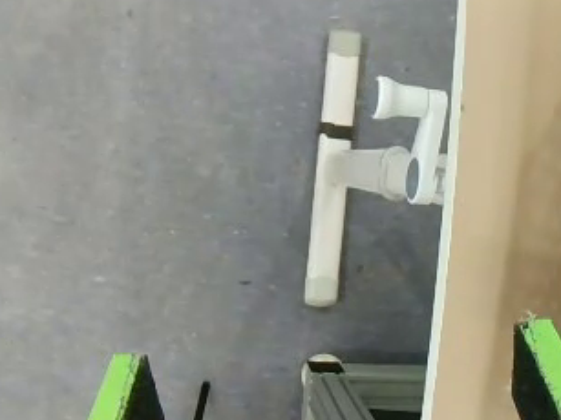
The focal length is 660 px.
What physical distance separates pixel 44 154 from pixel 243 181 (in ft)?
1.248

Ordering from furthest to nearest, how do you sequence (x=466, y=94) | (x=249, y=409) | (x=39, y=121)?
(x=249, y=409) > (x=39, y=121) > (x=466, y=94)

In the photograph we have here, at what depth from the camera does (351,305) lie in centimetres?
127.3

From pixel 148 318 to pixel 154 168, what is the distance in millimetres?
283

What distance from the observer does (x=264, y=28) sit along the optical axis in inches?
47.41

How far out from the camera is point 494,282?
369mm

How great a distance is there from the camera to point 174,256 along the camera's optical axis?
4.035ft

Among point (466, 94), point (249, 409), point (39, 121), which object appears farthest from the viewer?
point (249, 409)

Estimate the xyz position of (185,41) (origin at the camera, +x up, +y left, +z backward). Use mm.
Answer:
(310, 180, -1193)

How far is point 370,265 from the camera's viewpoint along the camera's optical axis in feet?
4.160

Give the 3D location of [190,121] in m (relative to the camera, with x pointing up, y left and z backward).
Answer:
(0.161, 0.167, -1.208)

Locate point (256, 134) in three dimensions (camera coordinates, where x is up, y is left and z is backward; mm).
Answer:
(140, 45, -1223)

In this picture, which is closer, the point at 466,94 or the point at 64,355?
the point at 466,94

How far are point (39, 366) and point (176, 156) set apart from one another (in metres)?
0.497

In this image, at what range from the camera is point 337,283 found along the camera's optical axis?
1237 millimetres

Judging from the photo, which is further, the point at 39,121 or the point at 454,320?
the point at 39,121

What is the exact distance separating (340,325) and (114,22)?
721 millimetres

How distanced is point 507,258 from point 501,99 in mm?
93

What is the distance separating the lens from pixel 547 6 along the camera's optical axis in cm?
35.8

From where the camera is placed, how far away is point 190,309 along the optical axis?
124.2cm

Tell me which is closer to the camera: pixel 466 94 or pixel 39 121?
pixel 466 94

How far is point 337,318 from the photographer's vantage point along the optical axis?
1271mm

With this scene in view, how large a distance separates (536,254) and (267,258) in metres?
0.896
